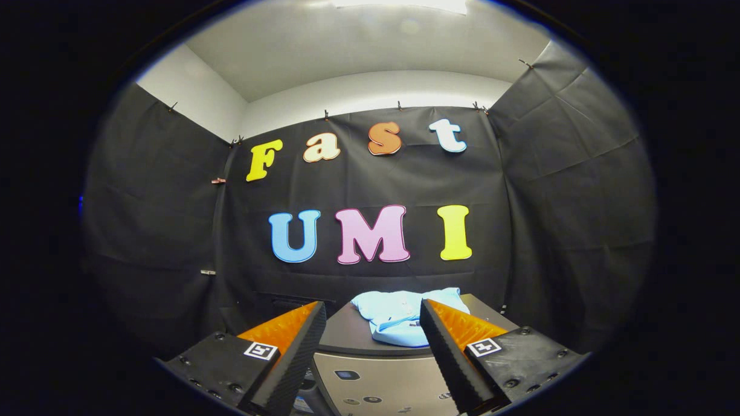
range to the closed washing machine lid seen at (344,335) ... 12.2 in.
camera depth of the spot at pixel (216,204) ... 44.7 in.
closer: the spot at pixel (269,317) or the light blue garment seen at (398,323) ... The light blue garment seen at (398,323).
estimated depth of the spot at pixel (424,240) ... 34.9 in.
